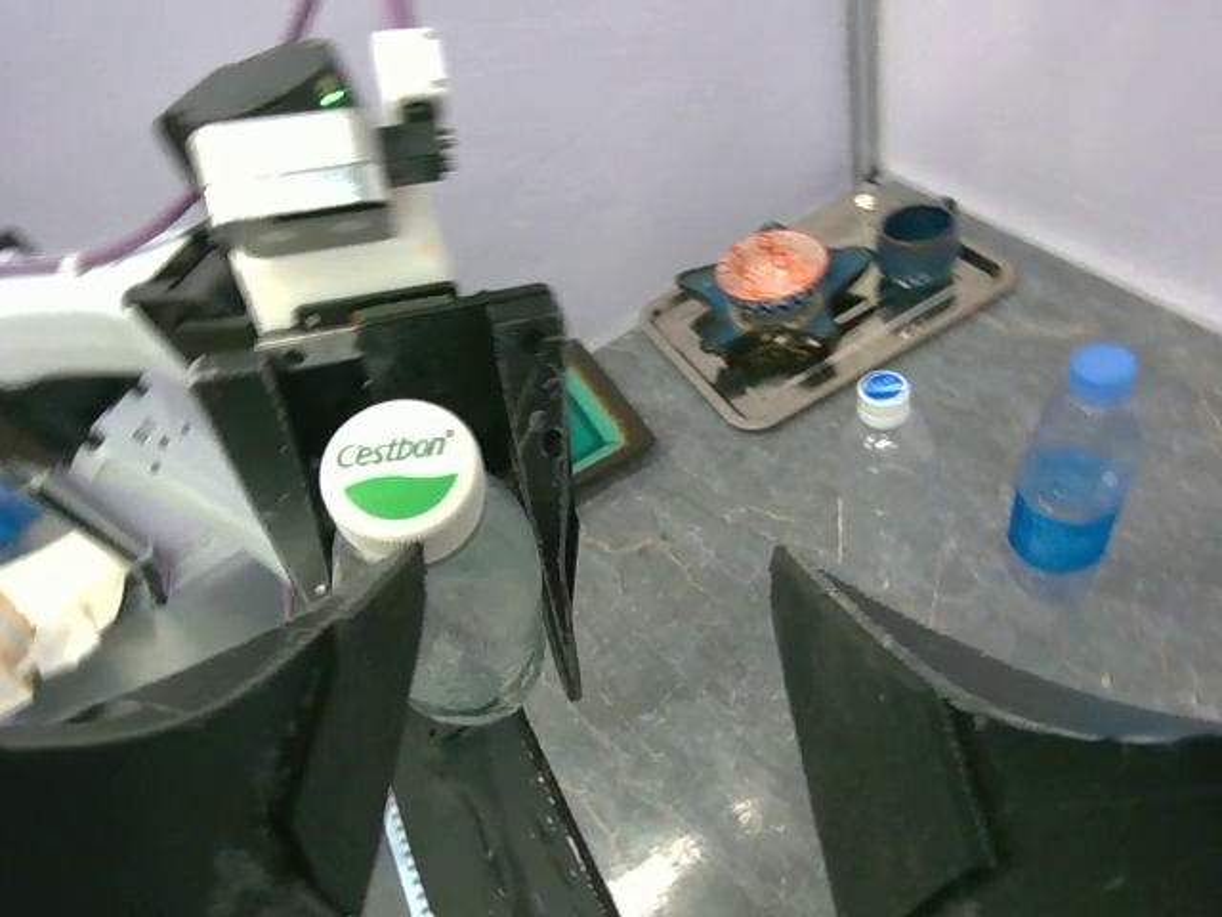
Judging by true size rather than image size, which is smaller: the bottle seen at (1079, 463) or the cap seen at (401, 476)?
[1] the bottle
[2] the cap
[2]
Which way does the cap seen at (401, 476) need to move relative to the camera to reach the bottle, farther or closer?
[1] closer
[2] farther
[2]
Moving the cap seen at (401, 476) horizontally to reach the bottle: right or left?
[1] right
[2] left
[1]
